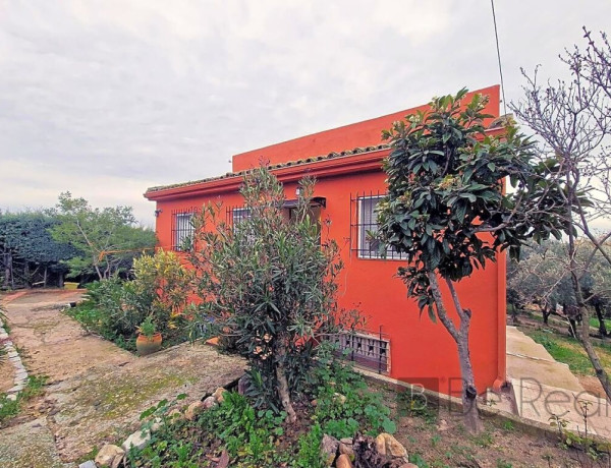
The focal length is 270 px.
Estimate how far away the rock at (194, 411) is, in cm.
361.5
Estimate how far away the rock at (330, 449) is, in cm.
280.9
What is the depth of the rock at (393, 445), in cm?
286.1
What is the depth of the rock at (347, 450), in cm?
280.9
